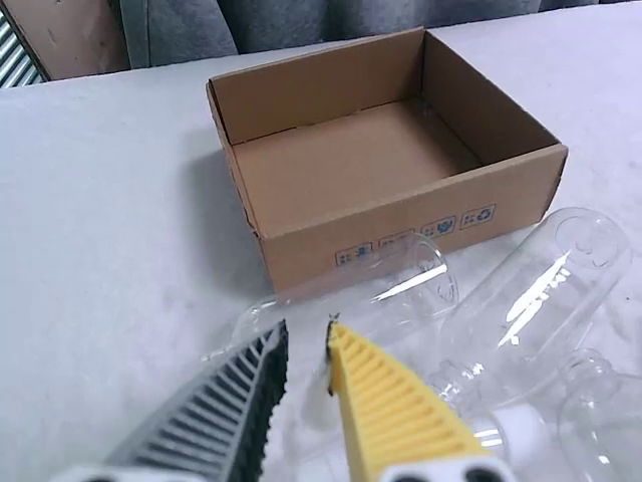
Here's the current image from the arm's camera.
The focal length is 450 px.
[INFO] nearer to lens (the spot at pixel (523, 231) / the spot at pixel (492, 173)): spot at pixel (492, 173)
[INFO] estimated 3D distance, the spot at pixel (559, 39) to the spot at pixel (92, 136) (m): 0.40
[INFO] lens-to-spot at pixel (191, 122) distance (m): 0.35
